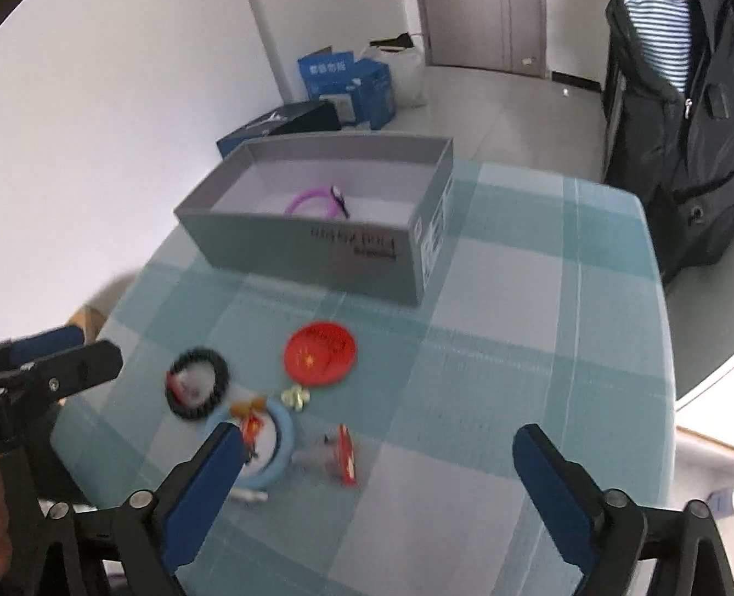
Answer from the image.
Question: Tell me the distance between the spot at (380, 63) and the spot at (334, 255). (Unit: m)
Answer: I get 1.370m.

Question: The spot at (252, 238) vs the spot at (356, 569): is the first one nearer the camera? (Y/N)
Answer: N

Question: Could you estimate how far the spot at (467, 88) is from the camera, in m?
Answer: 1.561m, roughly.

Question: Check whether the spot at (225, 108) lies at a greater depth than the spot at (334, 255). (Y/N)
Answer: Y

